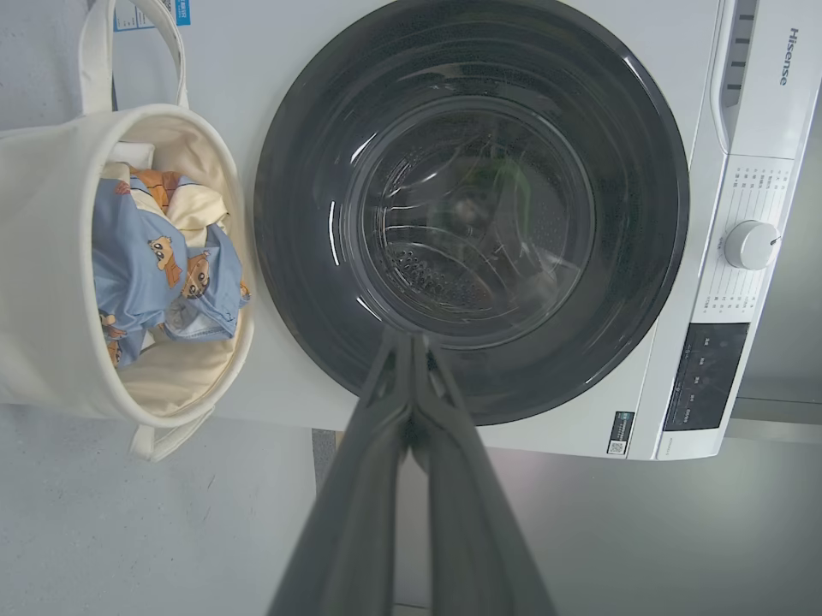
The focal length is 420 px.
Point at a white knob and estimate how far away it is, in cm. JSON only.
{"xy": [753, 238], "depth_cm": 45.1}
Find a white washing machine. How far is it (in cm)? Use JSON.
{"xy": [517, 159], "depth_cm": 49.0}
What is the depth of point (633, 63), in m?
0.402
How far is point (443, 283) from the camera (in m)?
0.545
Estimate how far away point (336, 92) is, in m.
0.449
